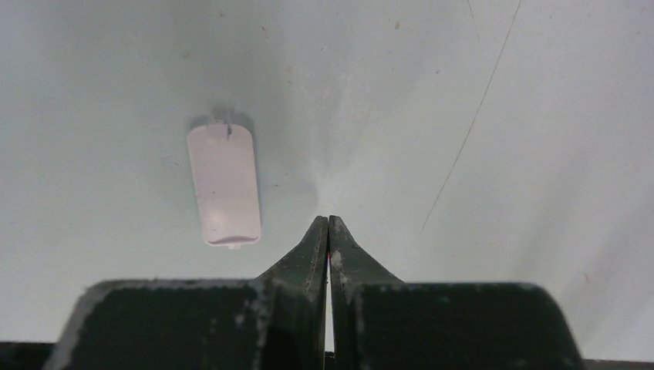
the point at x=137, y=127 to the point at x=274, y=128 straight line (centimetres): 5.6
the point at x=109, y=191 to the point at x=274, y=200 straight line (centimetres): 7.3
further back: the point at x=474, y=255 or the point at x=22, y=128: point at x=474, y=255
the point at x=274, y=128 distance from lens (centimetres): 14.8
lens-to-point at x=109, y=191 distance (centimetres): 14.5
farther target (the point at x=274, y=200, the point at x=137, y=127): point at x=274, y=200
